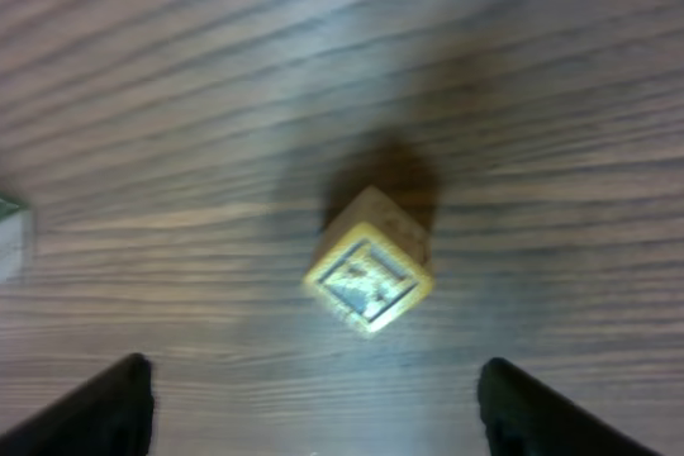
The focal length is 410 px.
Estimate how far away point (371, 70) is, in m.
0.127
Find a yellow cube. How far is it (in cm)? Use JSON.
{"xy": [369, 278], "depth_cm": 12.3}
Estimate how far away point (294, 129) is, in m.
0.140
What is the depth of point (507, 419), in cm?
8.0
